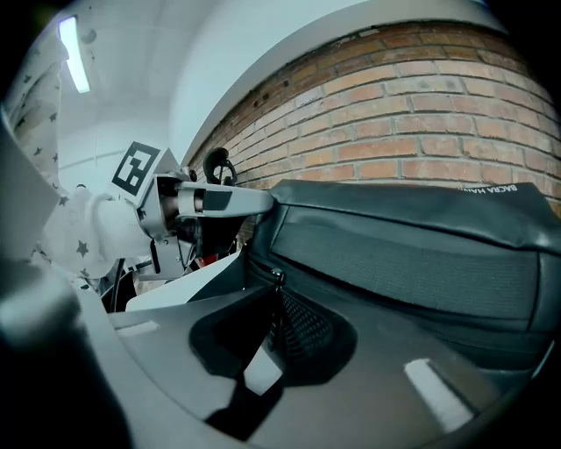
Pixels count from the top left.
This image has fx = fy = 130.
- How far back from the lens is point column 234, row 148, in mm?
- 705 mm
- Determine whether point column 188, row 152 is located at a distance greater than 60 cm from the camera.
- yes
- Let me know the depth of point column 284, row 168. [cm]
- 51.6 cm
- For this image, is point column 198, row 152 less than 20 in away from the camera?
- no
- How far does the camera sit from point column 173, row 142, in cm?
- 111.0 cm
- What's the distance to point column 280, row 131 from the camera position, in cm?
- 47.4 cm
